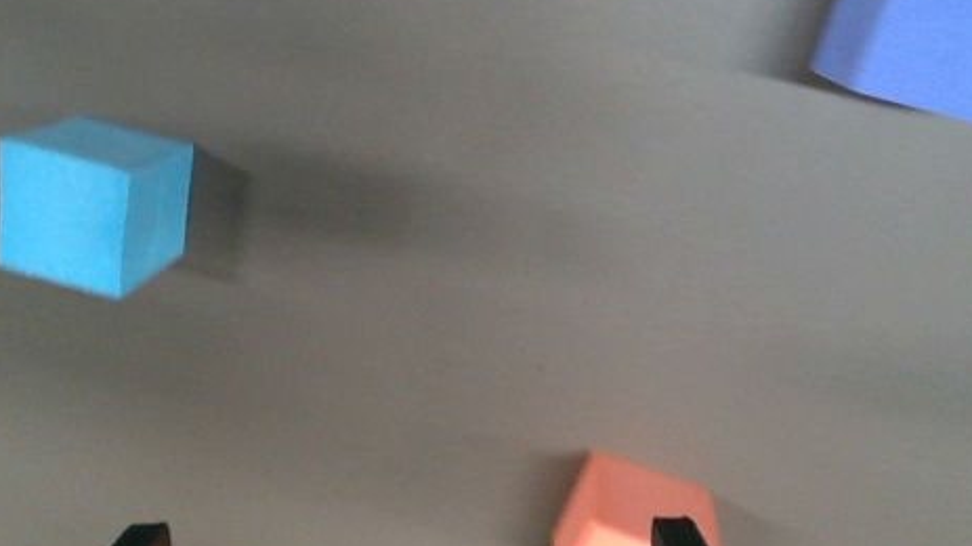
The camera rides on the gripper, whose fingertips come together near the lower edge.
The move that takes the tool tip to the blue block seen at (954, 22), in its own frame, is 176mm to the right, 120mm up and 120mm forward.
